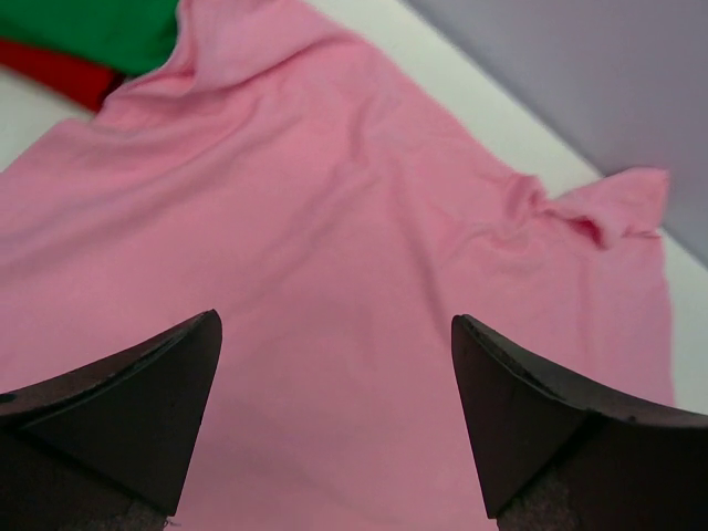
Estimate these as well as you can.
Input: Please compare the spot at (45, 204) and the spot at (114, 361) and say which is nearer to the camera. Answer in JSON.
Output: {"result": "spot at (114, 361)"}
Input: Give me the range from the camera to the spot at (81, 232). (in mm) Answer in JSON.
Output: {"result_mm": 271}
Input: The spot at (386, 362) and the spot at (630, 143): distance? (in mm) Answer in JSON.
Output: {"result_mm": 345}
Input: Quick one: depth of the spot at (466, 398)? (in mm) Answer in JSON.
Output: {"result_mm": 129}
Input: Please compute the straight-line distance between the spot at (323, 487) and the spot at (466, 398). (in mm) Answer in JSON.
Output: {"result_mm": 211}
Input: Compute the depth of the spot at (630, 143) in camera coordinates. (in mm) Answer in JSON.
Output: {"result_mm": 443}
